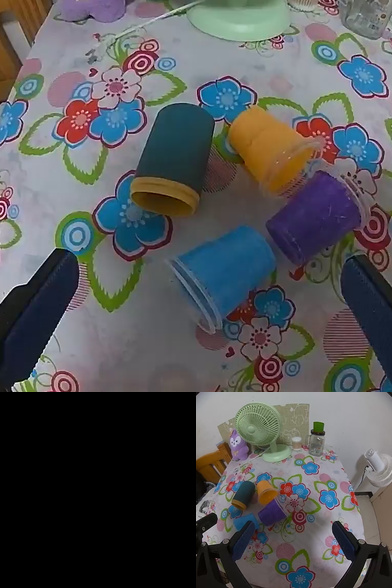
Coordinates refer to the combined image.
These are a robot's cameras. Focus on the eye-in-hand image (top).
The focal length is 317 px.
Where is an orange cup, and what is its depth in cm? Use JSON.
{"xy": [269, 145], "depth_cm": 29.1}
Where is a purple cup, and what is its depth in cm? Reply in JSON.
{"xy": [316, 217], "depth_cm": 26.1}
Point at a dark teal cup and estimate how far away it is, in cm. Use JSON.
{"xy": [174, 158], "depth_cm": 29.2}
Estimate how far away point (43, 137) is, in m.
0.37
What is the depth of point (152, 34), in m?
0.46
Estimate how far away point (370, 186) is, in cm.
33.9
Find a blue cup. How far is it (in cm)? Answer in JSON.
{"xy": [223, 274], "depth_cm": 23.4}
